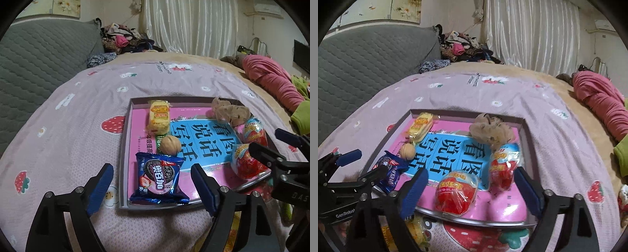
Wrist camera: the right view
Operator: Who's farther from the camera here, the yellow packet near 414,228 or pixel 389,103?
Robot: Pixel 389,103
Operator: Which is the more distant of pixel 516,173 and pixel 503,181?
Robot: Pixel 503,181
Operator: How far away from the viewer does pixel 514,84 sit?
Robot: 21.0 in
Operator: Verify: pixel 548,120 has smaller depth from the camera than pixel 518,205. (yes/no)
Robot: No
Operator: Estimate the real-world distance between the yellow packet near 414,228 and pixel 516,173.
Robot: 6.0 in
